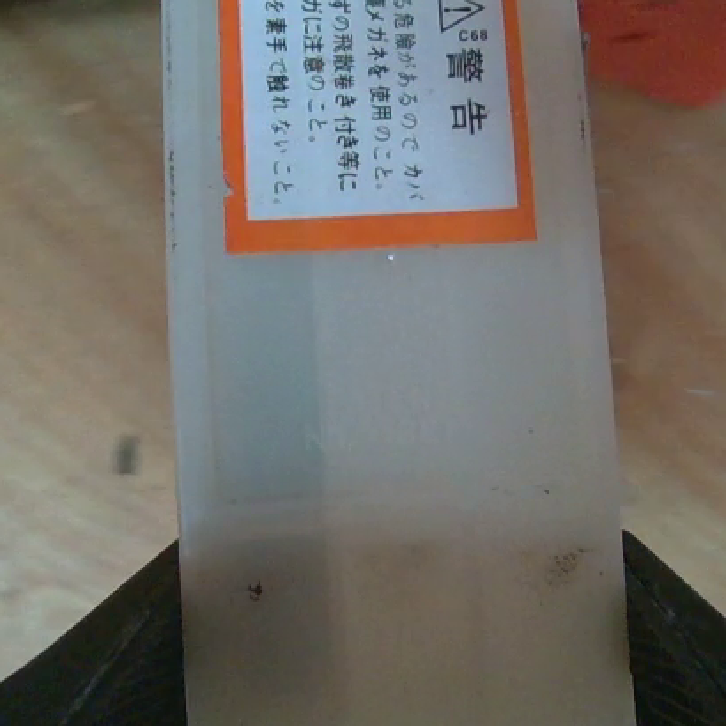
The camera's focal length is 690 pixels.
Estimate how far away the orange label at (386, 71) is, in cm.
8.1
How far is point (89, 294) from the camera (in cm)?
14.5
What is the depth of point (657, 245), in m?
0.160
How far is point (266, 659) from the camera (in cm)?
7.4
